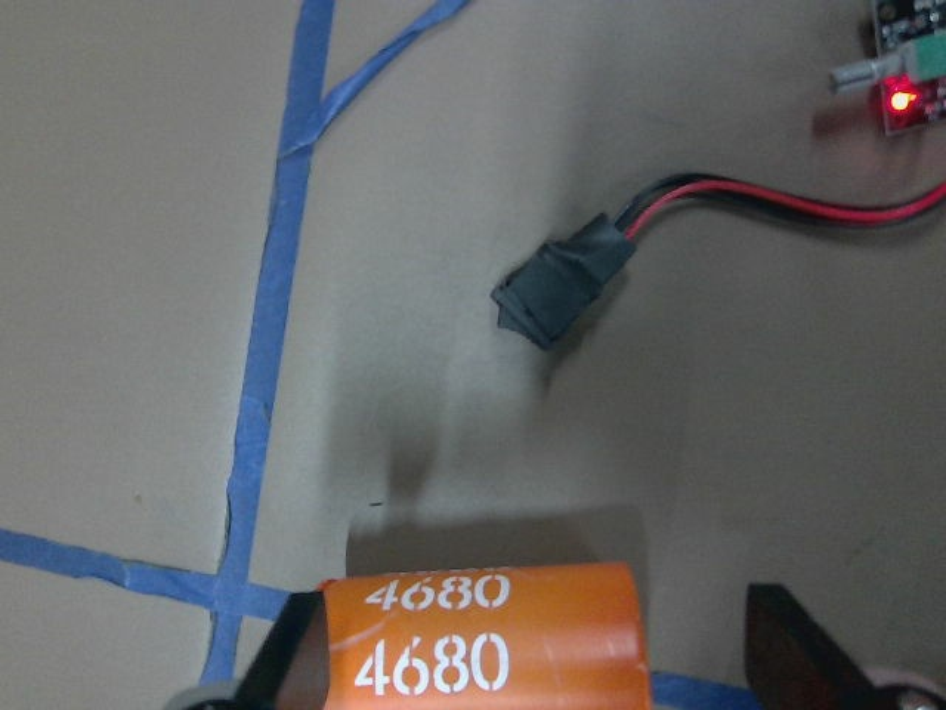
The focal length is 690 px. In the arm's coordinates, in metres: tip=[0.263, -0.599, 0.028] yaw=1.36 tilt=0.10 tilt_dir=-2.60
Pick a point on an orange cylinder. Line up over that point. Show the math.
Orange cylinder: pixel (495, 635)
Going straight down, the gripper lands at: (530, 603)
Error right in the picture: about -0.008 m
Error up in the picture: about -0.005 m
Picture right, in the arm's axes = (cos(yaw), sin(yaw)) = (cos(1.36), sin(1.36)) = (0.209, 0.978)
Picture up, in the arm's axes = (-sin(yaw), cos(yaw)) = (-0.978, 0.209)
Move = error right * picture right + error up * picture up = -0.008 * (0.209, 0.978) + (-0.005) * (-0.978, 0.209) = (0.003, -0.009) m
New position = tip + move = (0.263, -0.599) + (0.003, -0.009) = (0.266, -0.608) m
Length of the move = sqrt(0.003^2 + (-0.009)^2) = 0.009 m
Lined up to begin with (within 0.02 m)? 0.009 < 0.02, so yes
